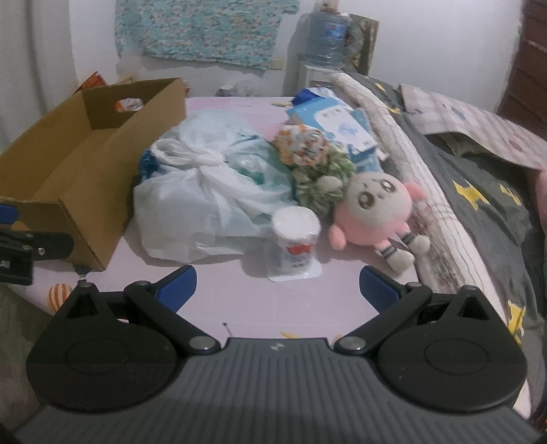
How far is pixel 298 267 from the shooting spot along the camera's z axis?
28.4cm

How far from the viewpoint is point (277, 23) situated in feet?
4.68

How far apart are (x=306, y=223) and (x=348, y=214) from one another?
0.204ft

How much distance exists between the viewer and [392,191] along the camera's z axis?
28.2 centimetres

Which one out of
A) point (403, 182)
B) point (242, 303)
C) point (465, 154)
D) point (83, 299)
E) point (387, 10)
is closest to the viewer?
point (83, 299)

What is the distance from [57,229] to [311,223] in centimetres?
29.3

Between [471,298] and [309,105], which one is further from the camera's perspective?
[309,105]

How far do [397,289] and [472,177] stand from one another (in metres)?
0.48

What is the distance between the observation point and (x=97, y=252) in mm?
256

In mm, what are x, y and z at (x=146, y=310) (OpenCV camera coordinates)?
(-41, 31, 69)

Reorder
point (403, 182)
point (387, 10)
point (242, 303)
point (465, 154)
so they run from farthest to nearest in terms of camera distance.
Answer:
point (387, 10) > point (465, 154) > point (403, 182) > point (242, 303)

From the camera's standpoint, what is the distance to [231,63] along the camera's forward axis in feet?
5.32

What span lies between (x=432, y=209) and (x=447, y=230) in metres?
0.04

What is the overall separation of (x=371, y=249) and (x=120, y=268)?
1.064 feet

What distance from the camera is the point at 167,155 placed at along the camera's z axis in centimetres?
27.1

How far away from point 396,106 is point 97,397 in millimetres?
642

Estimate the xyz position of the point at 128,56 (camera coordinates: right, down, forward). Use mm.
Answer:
(-1149, -1213, 1479)

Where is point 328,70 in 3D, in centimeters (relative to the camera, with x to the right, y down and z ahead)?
(35.0, -94.1, 148.5)

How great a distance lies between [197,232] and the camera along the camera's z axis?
281 millimetres

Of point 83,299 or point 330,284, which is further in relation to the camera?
point 330,284

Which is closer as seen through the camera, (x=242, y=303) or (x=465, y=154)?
(x=242, y=303)

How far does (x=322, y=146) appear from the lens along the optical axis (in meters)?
0.29

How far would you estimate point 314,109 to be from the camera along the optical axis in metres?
0.37
